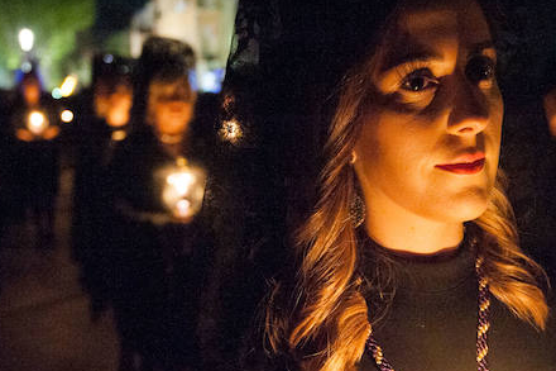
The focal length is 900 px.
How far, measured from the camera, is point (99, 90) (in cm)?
749

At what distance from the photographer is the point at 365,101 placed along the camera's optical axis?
1.62 m

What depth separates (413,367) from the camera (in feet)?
5.21

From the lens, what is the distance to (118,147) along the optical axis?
18.4ft

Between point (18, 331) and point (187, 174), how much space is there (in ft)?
12.7

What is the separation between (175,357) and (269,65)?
3457 mm

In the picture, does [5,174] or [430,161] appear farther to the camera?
[5,174]

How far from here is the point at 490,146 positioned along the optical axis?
1.59 m

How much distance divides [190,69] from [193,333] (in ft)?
16.0

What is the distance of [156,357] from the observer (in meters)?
5.19

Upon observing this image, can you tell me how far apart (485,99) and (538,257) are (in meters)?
0.43

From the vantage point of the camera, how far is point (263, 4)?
1.77m

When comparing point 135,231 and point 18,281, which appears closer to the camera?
point 135,231

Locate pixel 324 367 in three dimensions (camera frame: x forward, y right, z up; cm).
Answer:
(154, 8, -31)

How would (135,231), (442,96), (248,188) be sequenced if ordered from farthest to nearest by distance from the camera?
(135,231) > (248,188) > (442,96)

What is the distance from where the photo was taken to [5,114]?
15310mm

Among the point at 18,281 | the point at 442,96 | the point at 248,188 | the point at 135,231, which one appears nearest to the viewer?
the point at 442,96

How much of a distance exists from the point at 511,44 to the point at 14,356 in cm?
642

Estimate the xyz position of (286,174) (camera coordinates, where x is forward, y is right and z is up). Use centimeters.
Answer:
(183, 2, 2)

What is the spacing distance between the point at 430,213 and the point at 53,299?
8336 mm

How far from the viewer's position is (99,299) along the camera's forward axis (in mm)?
6528

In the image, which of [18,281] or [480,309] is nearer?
[480,309]

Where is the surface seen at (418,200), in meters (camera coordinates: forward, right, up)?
(1.59, 0.25, -0.03)
